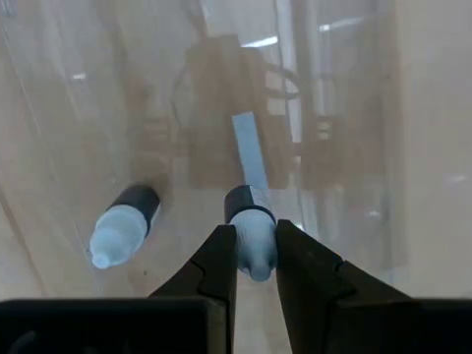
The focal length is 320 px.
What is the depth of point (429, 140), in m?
0.145
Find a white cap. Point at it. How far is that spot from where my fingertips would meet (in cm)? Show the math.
Where the fingertips would meet: at (255, 231), depth ≈ 10.9 cm
White cap: at (118, 236), depth ≈ 12.5 cm
Ahead = object depth − fingertip depth = 12.5 − 10.9 = 1.6 cm
Right of the fingertips ≈ -5.3 cm
Down from the fingertips ≈ 0.5 cm
Total distance = √(ahead² + right² + down²) = √(1.6² + (-5.3)² + 0.5²) = 5.6 cm
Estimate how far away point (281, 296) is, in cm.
8.8
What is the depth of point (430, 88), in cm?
13.8
